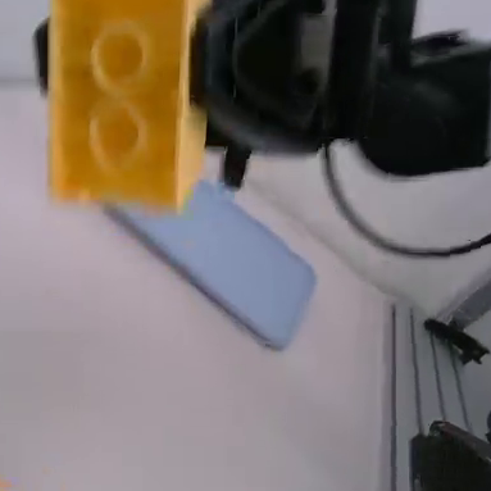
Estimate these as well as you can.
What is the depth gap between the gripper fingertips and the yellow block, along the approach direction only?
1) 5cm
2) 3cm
1
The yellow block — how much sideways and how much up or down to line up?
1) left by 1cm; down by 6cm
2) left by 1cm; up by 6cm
2
